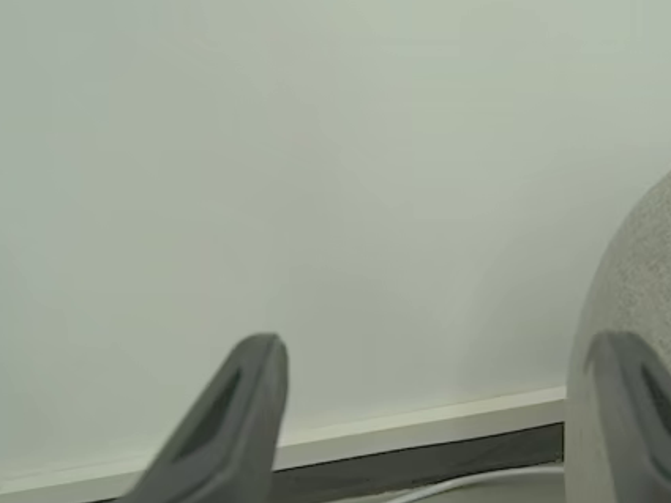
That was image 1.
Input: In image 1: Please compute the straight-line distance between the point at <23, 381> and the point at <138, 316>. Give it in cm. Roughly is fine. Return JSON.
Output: {"result_cm": 9}
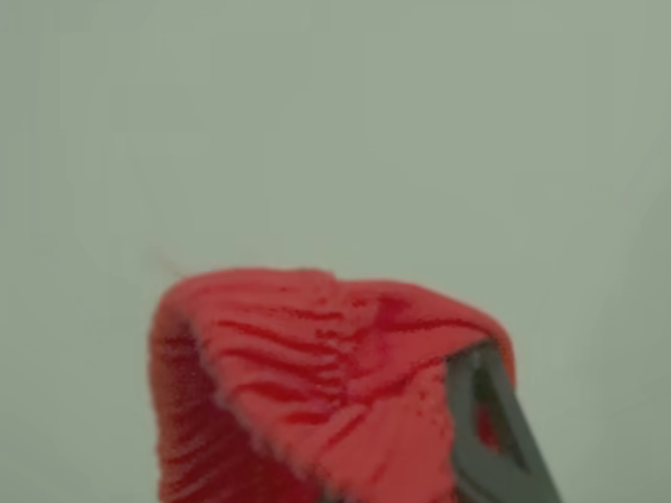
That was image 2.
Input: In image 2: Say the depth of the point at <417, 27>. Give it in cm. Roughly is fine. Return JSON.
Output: {"result_cm": 36}
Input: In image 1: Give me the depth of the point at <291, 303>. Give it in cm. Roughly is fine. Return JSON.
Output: {"result_cm": 49}
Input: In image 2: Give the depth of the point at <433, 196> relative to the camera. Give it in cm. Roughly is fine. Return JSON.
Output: {"result_cm": 39}
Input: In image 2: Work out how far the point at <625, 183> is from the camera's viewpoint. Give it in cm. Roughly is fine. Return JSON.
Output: {"result_cm": 42}
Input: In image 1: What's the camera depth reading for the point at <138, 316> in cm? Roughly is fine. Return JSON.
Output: {"result_cm": 50}
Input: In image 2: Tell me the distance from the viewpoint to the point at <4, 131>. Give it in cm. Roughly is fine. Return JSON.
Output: {"result_cm": 33}
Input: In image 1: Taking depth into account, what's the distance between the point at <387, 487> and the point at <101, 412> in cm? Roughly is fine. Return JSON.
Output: {"result_cm": 20}
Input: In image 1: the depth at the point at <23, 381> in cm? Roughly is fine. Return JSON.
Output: {"result_cm": 52}
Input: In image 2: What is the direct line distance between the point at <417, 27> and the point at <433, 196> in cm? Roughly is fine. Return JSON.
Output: {"result_cm": 8}
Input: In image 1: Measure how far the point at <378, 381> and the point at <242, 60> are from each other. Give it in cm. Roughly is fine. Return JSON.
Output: {"result_cm": 23}
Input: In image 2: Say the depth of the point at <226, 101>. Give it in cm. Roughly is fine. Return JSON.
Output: {"result_cm": 35}
